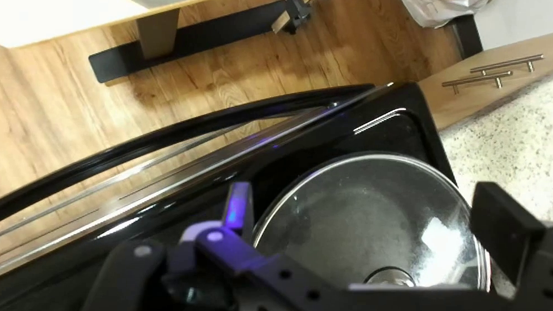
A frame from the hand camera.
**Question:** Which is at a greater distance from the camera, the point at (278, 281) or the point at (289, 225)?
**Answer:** point at (289, 225)

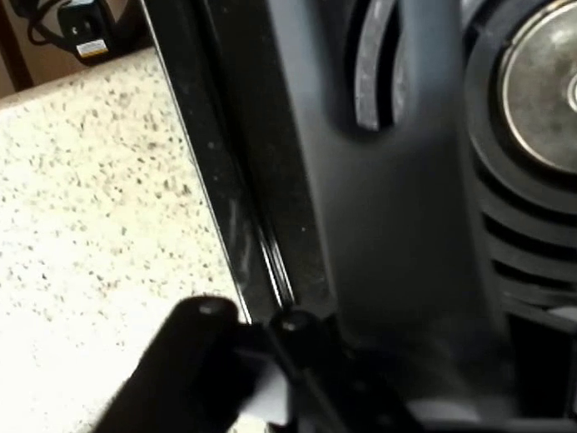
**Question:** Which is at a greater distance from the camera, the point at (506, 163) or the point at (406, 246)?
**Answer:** point at (506, 163)

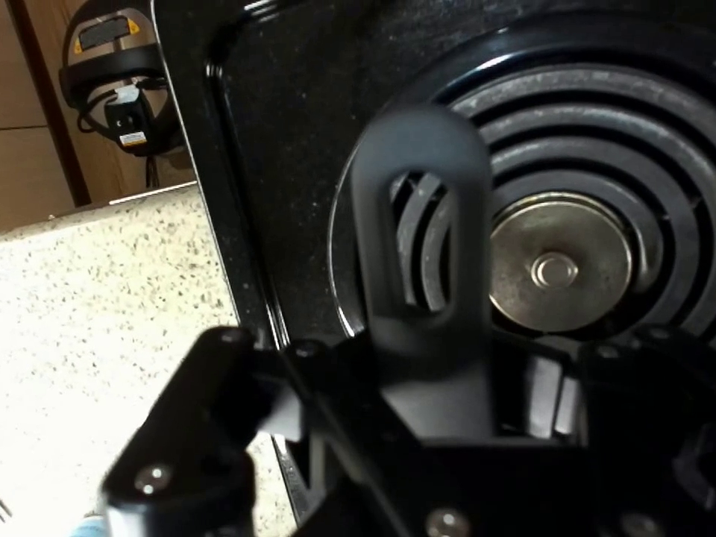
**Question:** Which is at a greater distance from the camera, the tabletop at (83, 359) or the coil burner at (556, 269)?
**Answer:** tabletop

